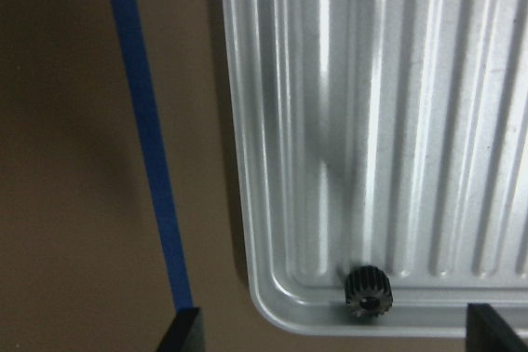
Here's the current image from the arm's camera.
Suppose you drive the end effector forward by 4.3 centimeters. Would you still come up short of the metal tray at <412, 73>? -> Nope.
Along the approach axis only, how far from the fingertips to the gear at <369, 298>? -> Around 1.6 inches.
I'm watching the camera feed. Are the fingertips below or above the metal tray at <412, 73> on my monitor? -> Below.
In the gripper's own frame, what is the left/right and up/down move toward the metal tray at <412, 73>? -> 1.3 inches to the right, 3.5 inches up.
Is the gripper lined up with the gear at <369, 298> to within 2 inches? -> Yep.
